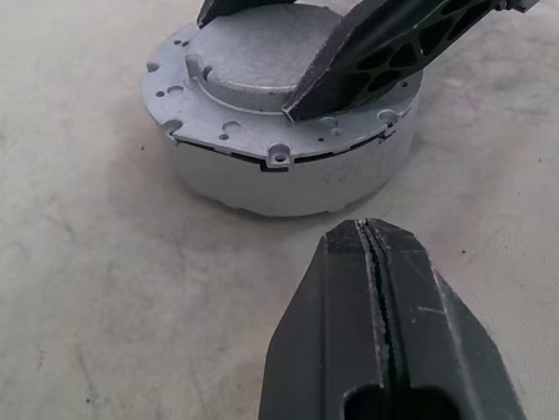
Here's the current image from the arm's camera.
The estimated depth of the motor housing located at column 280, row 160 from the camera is 139 mm.
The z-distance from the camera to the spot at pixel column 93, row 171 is 184 mm.
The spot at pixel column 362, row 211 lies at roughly 160 mm from the camera.
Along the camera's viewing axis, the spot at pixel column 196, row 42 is 168 mm out.
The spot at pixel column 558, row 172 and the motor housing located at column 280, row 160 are 100 mm apart.
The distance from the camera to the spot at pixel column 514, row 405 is 57 mm.
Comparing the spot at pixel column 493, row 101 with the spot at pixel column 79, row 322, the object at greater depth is the spot at pixel column 493, row 101.
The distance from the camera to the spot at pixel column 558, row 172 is 164 mm.
